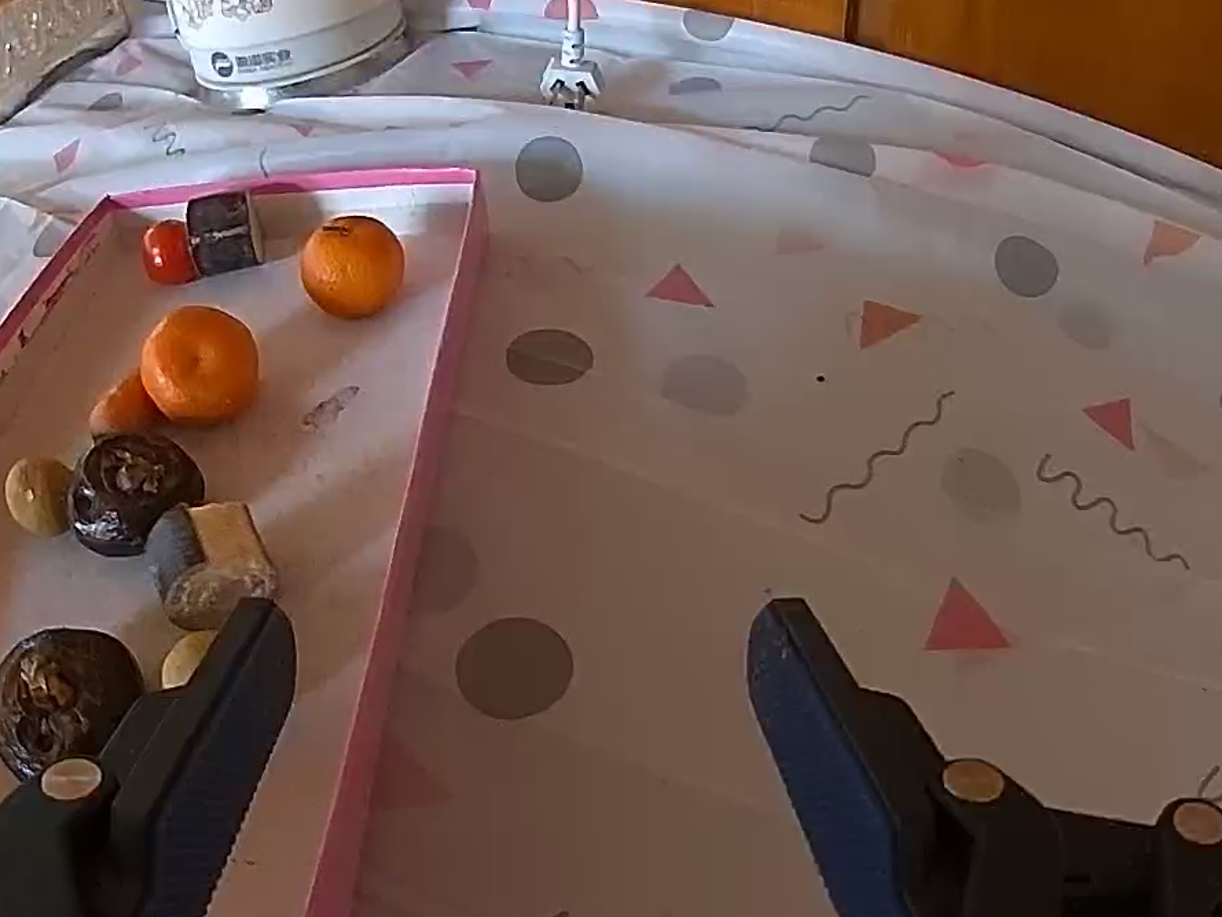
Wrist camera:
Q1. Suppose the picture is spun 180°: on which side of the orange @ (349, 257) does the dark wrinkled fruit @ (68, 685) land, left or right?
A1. right

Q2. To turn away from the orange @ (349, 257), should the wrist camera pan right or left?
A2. right

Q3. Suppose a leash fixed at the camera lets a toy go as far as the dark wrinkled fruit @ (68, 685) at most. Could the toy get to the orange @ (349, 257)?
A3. no

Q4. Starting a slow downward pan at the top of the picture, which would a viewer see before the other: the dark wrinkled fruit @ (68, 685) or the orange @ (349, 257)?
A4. the orange

